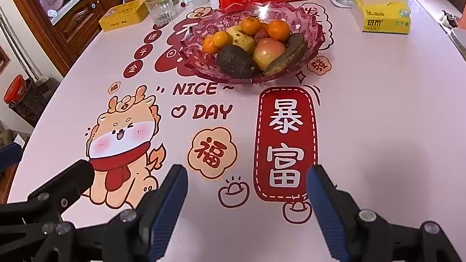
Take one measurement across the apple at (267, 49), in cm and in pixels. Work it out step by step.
Real size ≈ 5.7 cm
Edge pixels: (254, 62), (277, 41)
Apparent size = √((277 − 254)² + (62 − 41)²) = 31 px
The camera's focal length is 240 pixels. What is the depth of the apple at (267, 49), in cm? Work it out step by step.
Distance = focal length × real size / apparent size = 240 × 5.7 / 31 = 44.1 cm
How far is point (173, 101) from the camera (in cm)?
44.7
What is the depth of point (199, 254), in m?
0.268
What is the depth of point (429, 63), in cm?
41.7
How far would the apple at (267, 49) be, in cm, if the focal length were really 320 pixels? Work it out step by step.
Distance = focal length × real size / apparent size = 320 × 5.7 / 31 = 58.8 cm
